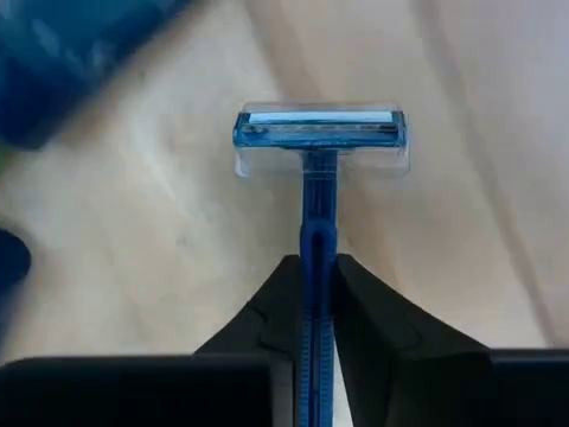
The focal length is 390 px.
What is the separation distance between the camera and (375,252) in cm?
12.1

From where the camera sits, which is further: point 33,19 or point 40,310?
point 40,310

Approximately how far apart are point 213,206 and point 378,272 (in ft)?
0.182

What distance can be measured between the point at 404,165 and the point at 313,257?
0.043m

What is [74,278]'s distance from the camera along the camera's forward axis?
0.127 meters

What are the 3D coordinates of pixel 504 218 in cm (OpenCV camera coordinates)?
(6.7, 0.2, 11.7)

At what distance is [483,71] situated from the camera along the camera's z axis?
11.2 centimetres

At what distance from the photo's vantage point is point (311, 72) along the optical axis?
0.115 m

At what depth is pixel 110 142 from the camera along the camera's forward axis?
121mm

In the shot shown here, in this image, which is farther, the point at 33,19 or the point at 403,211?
the point at 403,211

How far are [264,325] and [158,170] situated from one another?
72mm

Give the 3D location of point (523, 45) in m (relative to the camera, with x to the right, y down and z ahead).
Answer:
(0.070, -0.049, 0.111)

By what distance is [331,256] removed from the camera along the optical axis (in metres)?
0.096

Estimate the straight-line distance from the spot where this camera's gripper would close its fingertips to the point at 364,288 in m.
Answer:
0.025

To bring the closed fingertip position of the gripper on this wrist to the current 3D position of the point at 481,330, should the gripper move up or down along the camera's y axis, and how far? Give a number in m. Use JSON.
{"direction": "down", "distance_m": 0.019}

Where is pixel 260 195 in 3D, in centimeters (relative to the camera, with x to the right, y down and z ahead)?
(-0.8, -0.6, 12.0)

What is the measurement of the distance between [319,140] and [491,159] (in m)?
0.060

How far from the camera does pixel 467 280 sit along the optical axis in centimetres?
12.0

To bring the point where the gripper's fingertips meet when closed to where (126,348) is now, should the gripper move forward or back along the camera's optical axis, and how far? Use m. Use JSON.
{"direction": "forward", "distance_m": 0.020}

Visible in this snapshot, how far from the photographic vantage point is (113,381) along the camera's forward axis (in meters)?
0.036

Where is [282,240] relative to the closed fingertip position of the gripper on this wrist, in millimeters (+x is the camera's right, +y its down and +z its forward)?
(-12, -10, 12)

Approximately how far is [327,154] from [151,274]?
0.071m

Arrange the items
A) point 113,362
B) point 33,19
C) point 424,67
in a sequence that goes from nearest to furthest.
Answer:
point 113,362, point 33,19, point 424,67

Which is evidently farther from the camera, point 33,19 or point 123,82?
point 123,82

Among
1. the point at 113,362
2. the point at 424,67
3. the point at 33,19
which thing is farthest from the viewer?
the point at 424,67

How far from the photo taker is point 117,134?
0.120 m

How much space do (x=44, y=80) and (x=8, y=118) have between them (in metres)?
0.013
